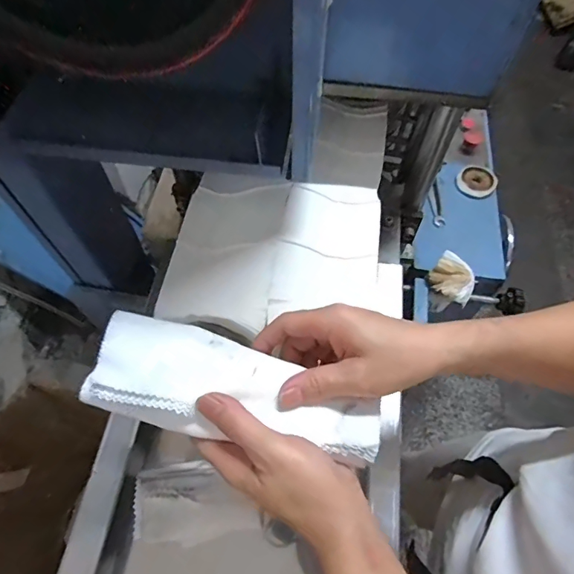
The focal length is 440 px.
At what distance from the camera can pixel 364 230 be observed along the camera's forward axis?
19.73 inches

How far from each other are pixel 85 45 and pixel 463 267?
637 mm

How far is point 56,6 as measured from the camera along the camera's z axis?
1.234 ft

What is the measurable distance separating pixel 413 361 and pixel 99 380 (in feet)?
0.734

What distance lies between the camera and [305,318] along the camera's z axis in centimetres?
32.8

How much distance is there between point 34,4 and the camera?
14.80 inches

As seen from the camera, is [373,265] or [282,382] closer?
[282,382]

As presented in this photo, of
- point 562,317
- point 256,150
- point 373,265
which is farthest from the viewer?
point 373,265

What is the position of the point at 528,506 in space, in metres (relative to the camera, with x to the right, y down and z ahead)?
(0.211, 0.192, 0.381)

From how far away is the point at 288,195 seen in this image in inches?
20.66

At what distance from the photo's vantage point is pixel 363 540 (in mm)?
275

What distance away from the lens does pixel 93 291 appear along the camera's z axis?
763 mm

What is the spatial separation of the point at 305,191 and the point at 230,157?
11.5 centimetres

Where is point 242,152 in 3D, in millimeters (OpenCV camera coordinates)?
(-44, -135, 436)

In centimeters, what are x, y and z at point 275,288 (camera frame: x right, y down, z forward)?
(-1.2, 0.2, 46.6)

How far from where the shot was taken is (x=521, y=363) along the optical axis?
0.343 m

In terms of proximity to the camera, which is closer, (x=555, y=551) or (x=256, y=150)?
(x=555, y=551)

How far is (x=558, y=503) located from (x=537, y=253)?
1629 mm

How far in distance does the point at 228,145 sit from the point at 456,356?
0.290m

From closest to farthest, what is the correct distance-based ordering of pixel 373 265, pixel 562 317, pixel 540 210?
pixel 562 317 → pixel 373 265 → pixel 540 210

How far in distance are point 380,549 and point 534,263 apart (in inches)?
68.93

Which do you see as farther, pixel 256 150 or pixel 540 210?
pixel 540 210

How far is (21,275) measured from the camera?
1.239 metres
